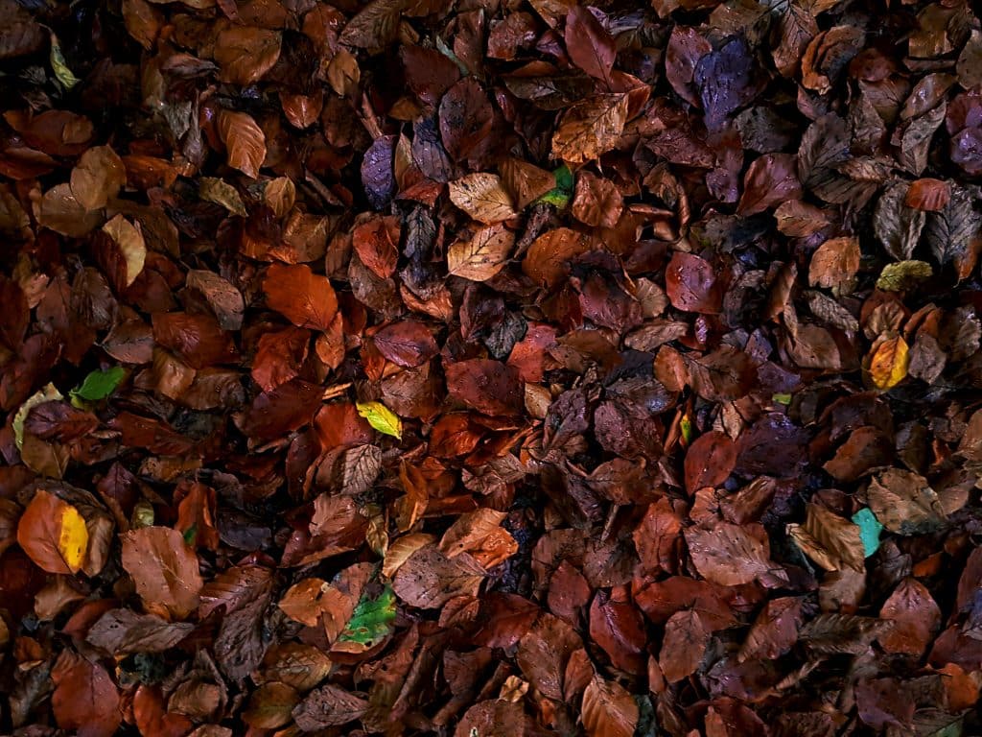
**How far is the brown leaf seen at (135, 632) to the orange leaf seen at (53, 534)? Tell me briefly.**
0.088 meters or so.

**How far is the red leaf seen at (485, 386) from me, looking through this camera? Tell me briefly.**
Looks like 0.756 meters.

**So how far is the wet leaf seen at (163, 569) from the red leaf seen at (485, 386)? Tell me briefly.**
Around 0.256 meters, point to point.

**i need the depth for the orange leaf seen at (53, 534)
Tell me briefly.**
Its depth is about 0.722 meters.

